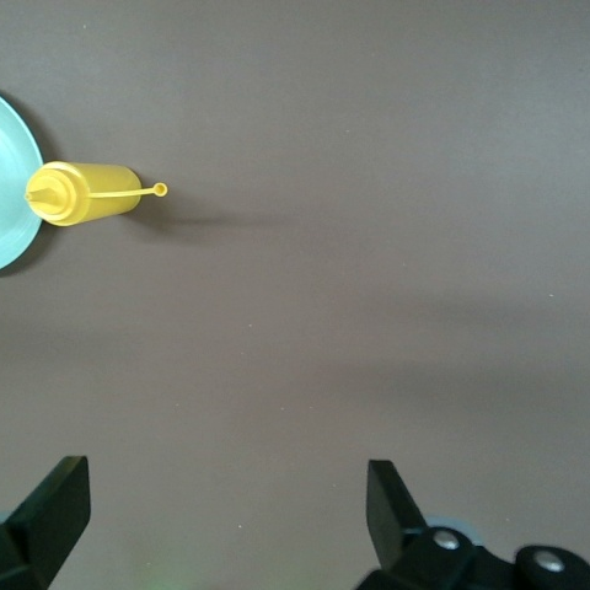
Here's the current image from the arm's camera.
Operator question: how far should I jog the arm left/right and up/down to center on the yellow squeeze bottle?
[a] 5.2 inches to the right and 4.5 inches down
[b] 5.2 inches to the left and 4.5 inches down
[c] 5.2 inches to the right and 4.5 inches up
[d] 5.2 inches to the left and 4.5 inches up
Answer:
[d] 5.2 inches to the left and 4.5 inches up
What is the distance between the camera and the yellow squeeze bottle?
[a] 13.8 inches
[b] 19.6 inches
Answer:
[a] 13.8 inches
